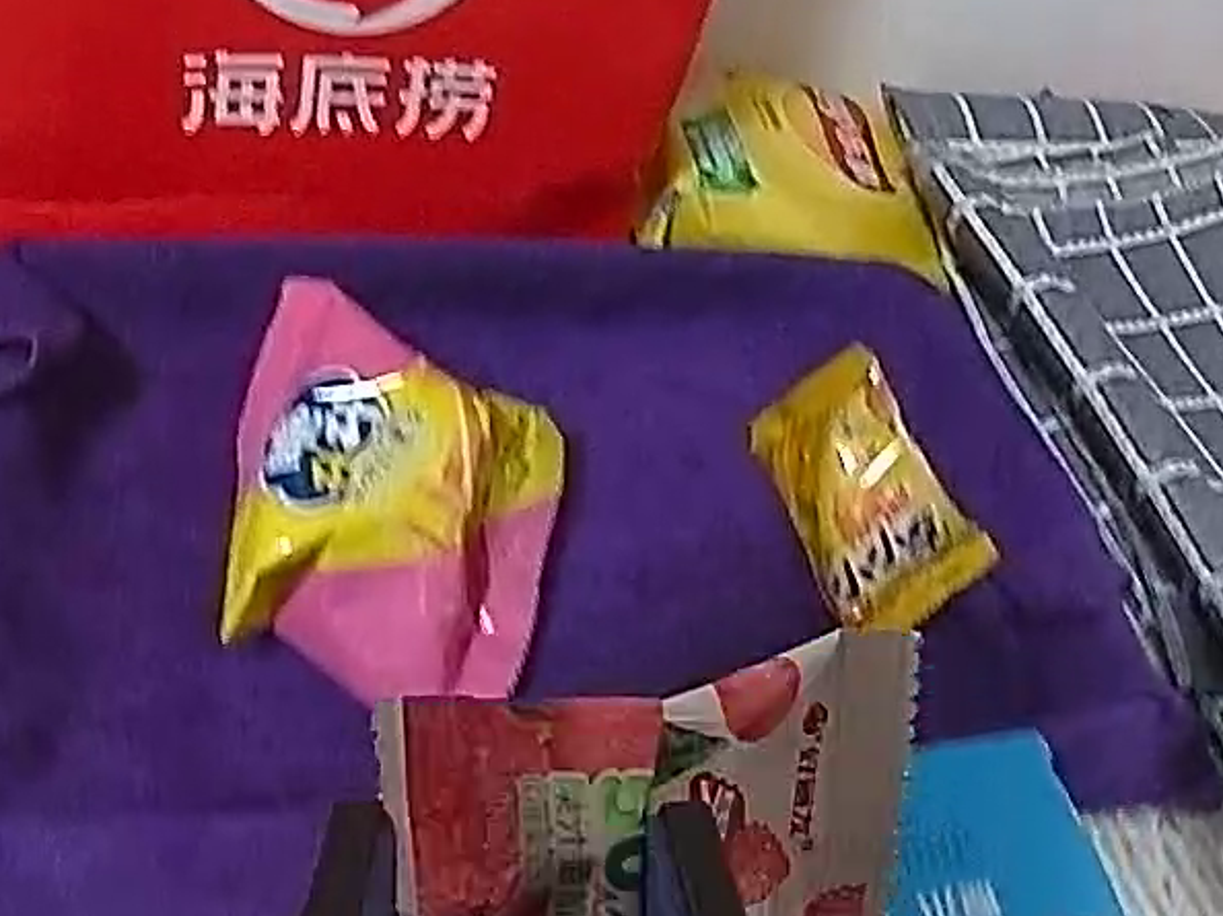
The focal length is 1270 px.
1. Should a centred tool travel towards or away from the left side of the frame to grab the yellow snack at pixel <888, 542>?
away from
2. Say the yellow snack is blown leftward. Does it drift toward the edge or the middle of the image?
the middle
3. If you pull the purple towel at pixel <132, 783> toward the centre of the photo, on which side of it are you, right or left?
right
